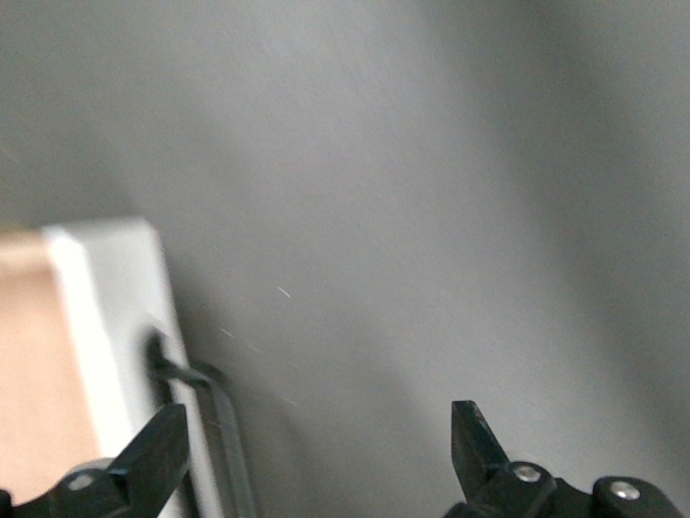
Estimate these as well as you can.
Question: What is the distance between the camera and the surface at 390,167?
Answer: Estimated at 14.3 inches.

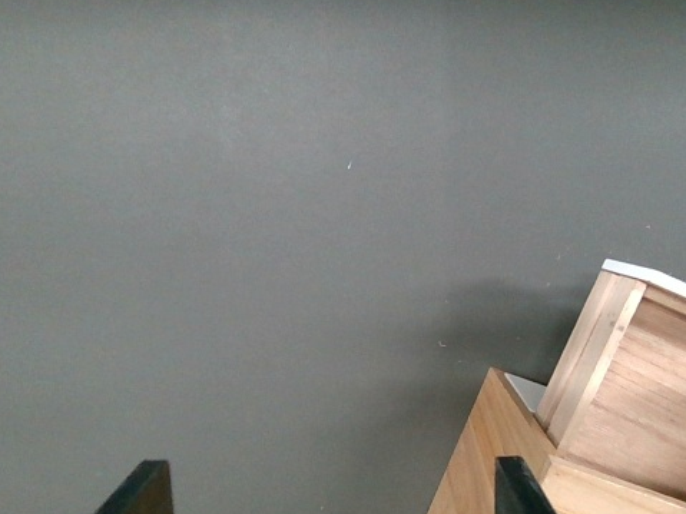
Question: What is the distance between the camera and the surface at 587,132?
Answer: Estimated at 21.1 inches.

